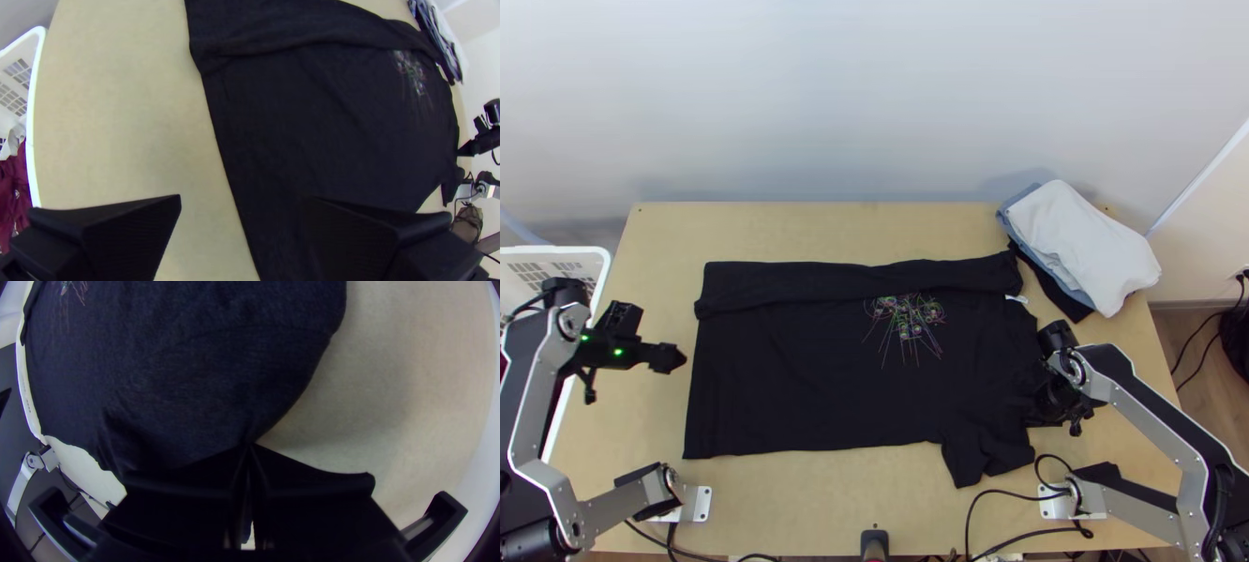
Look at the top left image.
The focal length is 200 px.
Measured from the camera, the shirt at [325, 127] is 0.24 metres away.
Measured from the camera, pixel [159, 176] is 0.18 metres away.
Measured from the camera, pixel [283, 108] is 0.23 metres away.
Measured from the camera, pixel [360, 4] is 0.32 metres away.
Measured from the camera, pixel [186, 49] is 0.21 metres away.
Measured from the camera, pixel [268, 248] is 0.20 metres away.
